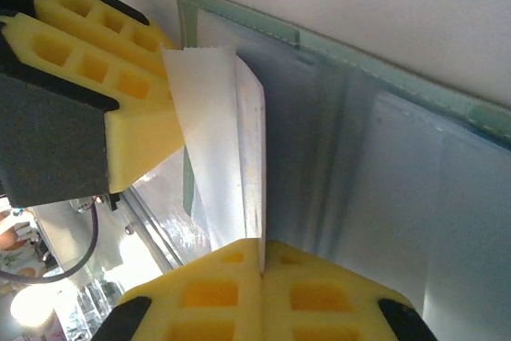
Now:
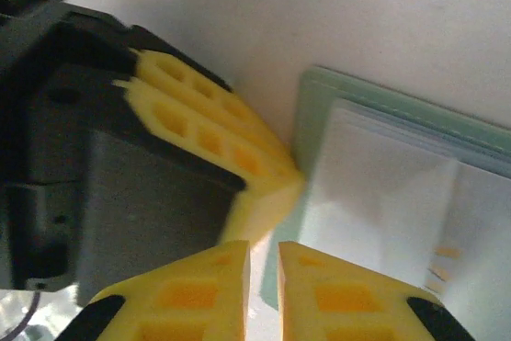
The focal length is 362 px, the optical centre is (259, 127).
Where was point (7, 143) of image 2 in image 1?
out of view
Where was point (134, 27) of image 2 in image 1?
moved
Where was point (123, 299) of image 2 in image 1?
on the gripper
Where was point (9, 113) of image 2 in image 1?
out of view
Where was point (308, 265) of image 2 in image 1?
on the gripper
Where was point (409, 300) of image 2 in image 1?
on the gripper
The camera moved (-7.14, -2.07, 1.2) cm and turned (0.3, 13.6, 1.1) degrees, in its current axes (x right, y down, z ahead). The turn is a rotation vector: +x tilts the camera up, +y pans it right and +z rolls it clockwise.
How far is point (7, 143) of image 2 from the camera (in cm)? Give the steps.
Same point in image 1: out of view, so can't triangulate
Depth by eye: about 7.1 cm
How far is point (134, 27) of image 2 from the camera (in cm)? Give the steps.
Same point in image 1: it moved, so can't triangulate
Depth by eye: about 11.5 cm
